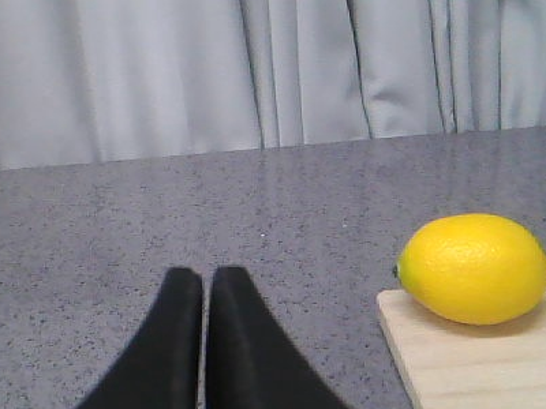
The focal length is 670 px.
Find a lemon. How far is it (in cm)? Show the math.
Location: (474, 267)
Edge pixels: (447, 317), (504, 216)
Apparent size = √((504 - 447)² + (317 - 216)²) = 116 px
Real size ≈ 6.9 cm
Depth = focal length · real size / apparent size = 670 · 6.9 / 116 = 39.9 cm
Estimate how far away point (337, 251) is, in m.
0.55
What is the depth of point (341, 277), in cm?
50.9
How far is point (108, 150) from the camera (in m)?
0.78
